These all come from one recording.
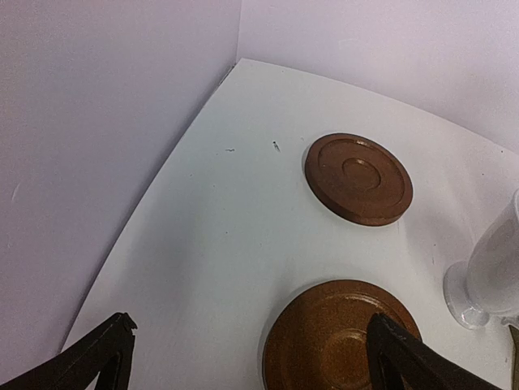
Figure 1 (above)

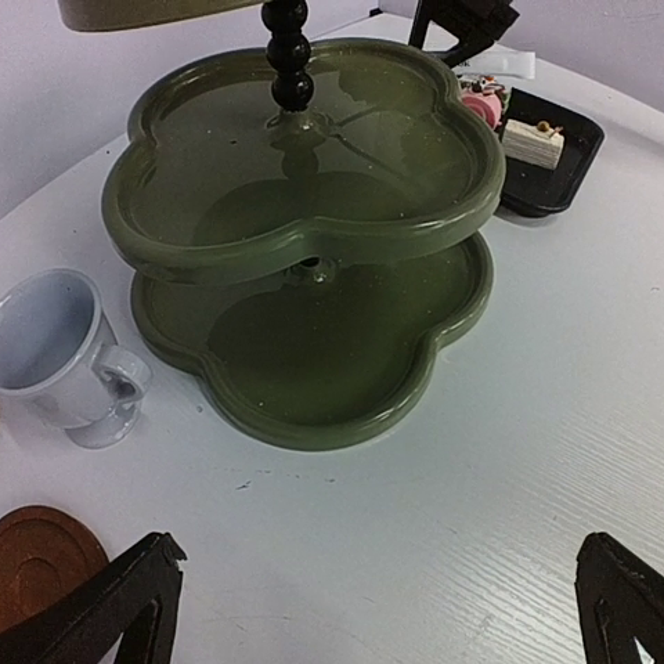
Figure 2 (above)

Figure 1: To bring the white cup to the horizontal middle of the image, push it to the left.
